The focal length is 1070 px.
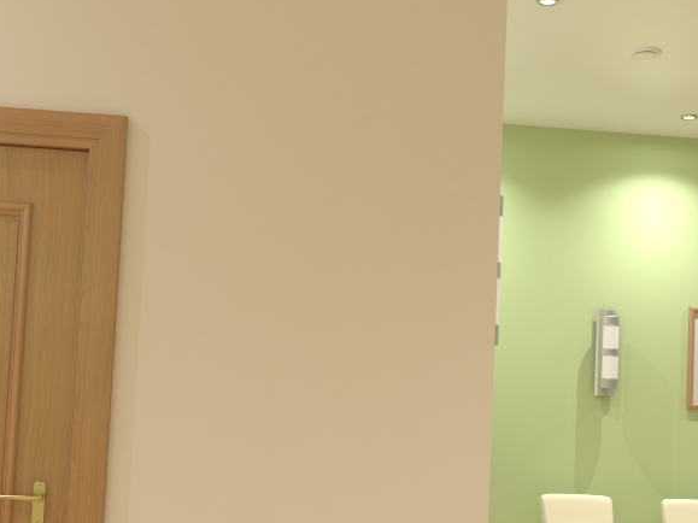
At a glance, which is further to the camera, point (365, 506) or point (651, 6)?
point (651, 6)

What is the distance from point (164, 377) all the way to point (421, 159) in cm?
93

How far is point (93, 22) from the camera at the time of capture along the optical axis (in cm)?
292

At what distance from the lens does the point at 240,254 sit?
290 cm

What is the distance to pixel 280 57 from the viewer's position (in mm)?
2983

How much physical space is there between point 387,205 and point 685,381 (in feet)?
16.4

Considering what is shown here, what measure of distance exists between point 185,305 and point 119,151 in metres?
0.45

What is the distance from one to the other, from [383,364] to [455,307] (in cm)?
25

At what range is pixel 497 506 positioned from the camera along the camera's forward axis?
7.04m

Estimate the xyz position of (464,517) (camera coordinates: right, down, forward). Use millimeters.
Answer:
(316, 699, 2890)

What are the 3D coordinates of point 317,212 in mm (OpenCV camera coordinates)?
(-86, -132, 2941)

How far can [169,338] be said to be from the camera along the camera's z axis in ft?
9.31

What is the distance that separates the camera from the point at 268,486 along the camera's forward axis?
2.82 metres

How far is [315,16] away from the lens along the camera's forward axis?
3012mm

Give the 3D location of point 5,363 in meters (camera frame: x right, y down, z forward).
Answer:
(-0.91, 0.27, 2.78)

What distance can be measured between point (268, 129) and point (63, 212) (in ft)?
1.96

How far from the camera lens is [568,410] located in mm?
7201

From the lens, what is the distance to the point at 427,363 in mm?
2930

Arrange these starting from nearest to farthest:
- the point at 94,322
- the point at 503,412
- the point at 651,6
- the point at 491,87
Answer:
1. the point at 94,322
2. the point at 491,87
3. the point at 651,6
4. the point at 503,412

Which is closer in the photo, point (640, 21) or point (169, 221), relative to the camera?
point (169, 221)

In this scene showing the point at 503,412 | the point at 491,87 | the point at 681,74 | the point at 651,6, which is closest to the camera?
the point at 491,87

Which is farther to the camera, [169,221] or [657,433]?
[657,433]

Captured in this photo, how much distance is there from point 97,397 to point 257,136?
0.83m
